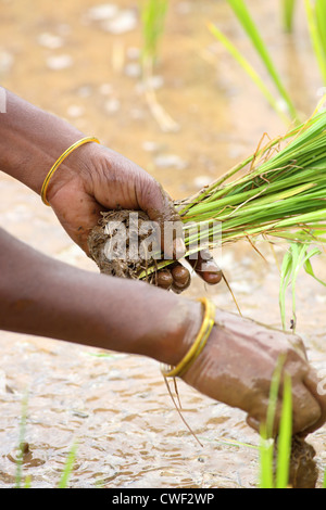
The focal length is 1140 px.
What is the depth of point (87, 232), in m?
1.056
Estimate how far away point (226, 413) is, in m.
1.071
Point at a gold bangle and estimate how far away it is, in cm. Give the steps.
Location: (197, 342)
Endpoints: (175, 377), (214, 306)
Size in the image = sqrt((214 - 175)^2 + (377 - 306)^2) = 81 px
Physical size: about 5.9 cm
Distance = focal length * physical size / size in the image = 1140 * 5.9 / 81 = 83.0 cm
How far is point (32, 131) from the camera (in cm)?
103.2
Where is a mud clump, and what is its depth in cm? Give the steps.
Location: (124, 244)
Endpoints: (101, 213), (154, 282)
Size in the image = sqrt((154 - 101)^2 + (282 - 213)^2) = 87 px
Physical size: about 7.8 cm
Distance = focal length * physical size / size in the image = 1140 * 7.8 / 87 = 102.2 cm
